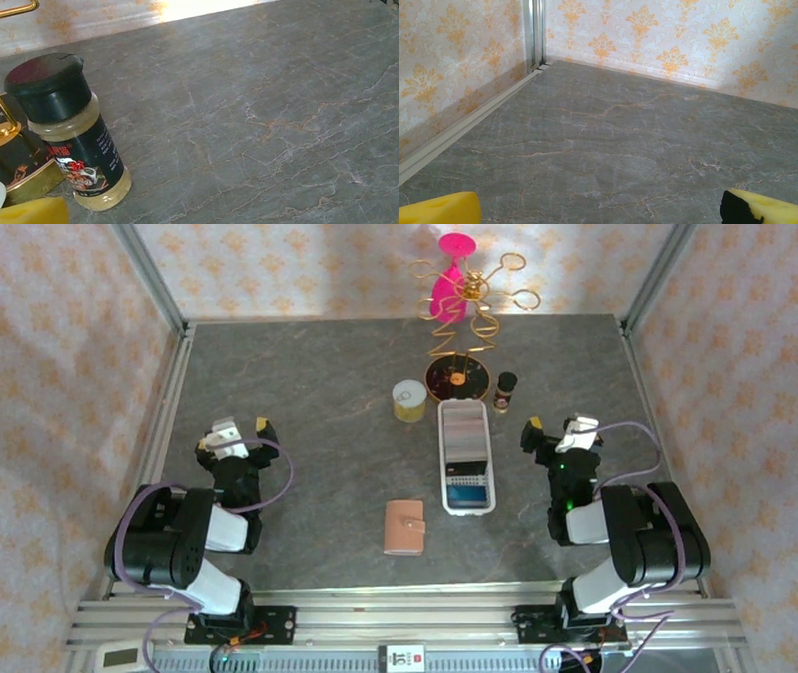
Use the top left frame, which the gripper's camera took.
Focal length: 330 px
how much left or right till im lined up with the spice bottle at x=67, y=132
Report lengths in mm. Use a full sentence.
Answer:
For the fingers to line up with the spice bottle at x=67, y=132, the hand should shift 95 millimetres left.
Range to the spice bottle at x=67, y=132 in mm? Use a full sentence.
Answer:
Judging by eye, the spice bottle at x=67, y=132 is 185 millimetres from the camera.
